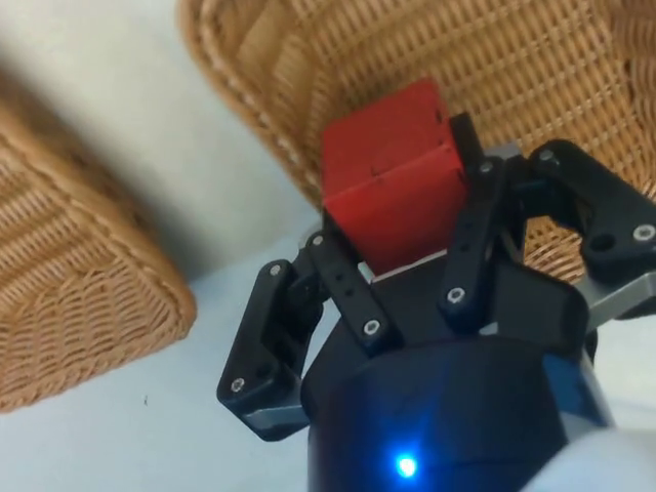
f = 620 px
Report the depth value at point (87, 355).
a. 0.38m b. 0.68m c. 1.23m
a
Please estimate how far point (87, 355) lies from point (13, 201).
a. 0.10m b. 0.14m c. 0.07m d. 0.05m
a
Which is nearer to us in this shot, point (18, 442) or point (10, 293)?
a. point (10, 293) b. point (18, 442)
a
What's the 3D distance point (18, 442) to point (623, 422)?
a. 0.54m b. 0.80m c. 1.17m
a
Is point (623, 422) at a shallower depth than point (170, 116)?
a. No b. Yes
a
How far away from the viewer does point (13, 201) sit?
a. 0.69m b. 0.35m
b
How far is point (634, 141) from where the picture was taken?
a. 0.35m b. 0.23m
a
